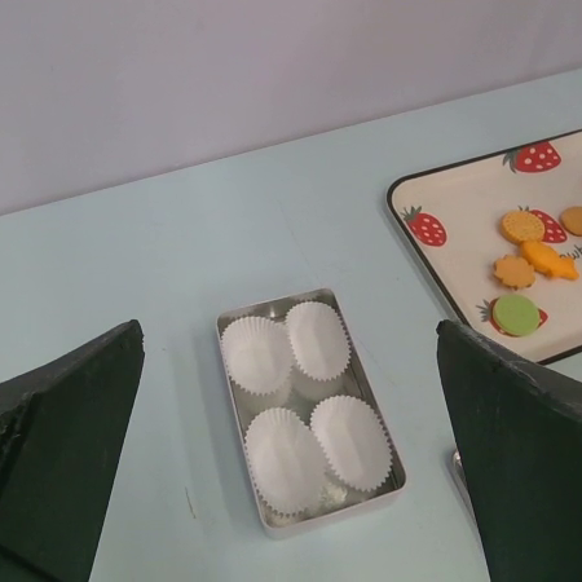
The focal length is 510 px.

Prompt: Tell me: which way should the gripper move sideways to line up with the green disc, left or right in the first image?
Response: right

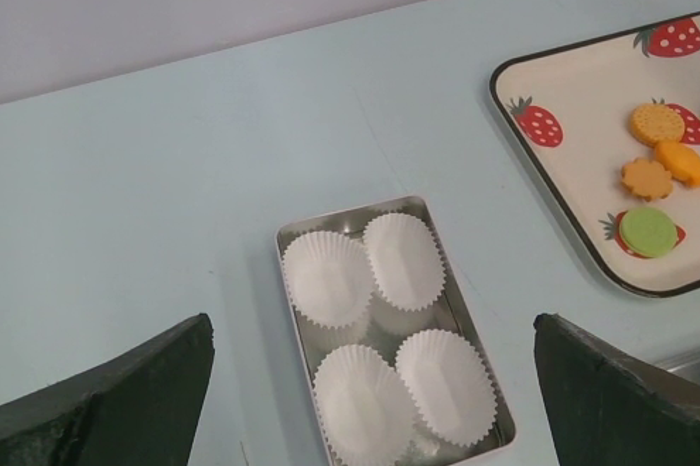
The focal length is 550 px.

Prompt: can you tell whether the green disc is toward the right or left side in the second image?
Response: right

